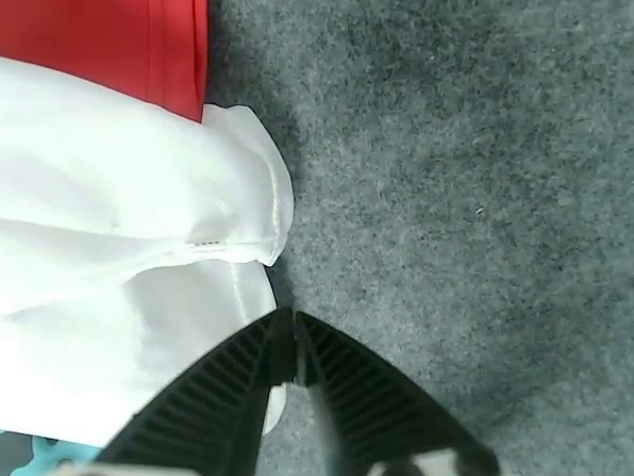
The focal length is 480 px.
Distance of the red shirt at (100, 31) from camera < 82 millimeters? (Y/N) Answer: N.
Tell me how far into the scene the point at (127, 379) sits, measured from the camera. I need it in millimetres. Answer: 163 millimeters.
how far away is the white shirt at (111, 228) from the camera in this shot
I need it in millimetres. Answer: 149 millimeters.
Of the point at (219, 203) and the point at (500, 271), is the latter farther from the camera? (Y/N) Answer: Y.
How far apart, point to point, are the red shirt at (100, 31) and the point at (219, 203)? I need it in millimetres. Answer: 81 millimeters.
In terms of depth, which comes first from the camera: the point at (122, 291) or the point at (545, 266)? Answer: The point at (122, 291).
Work out how far the point at (65, 353) is from the camera's viewpoint. I need it in millimetres. Answer: 154 millimeters.
